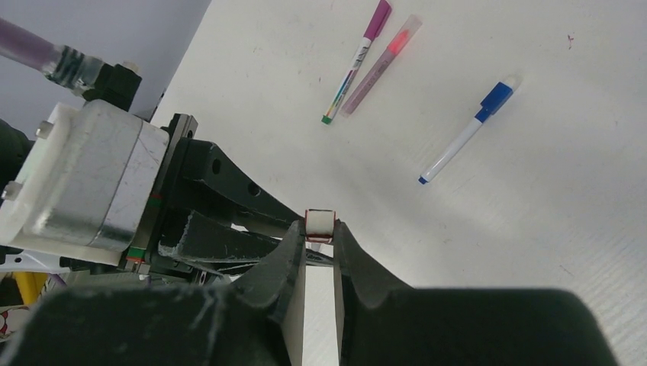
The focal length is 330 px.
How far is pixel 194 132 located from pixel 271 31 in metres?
0.323

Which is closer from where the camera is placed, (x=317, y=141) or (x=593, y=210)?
(x=593, y=210)

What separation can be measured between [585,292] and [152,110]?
726 millimetres

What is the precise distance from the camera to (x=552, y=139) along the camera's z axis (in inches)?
9.87

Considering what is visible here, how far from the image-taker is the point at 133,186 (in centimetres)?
10.2

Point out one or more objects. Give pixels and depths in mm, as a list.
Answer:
- magenta pen (357,62): 351 mm
- blue-ended pen (465,133): 281 mm
- pink pen (381,65): 332 mm

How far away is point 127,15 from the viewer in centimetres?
55.6

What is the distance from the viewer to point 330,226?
0.434 feet

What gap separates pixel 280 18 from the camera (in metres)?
0.434

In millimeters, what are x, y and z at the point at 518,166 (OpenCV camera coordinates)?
(155, -15, 262)

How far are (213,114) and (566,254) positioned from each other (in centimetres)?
45.5

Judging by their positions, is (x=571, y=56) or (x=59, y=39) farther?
(x=59, y=39)

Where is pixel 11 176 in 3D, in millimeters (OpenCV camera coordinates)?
(-136, -4, 142)

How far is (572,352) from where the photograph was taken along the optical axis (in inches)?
1.20

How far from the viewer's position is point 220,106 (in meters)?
0.485

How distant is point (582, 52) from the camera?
246 mm

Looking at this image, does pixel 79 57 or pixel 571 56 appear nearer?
pixel 79 57

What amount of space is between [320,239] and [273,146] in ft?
0.974
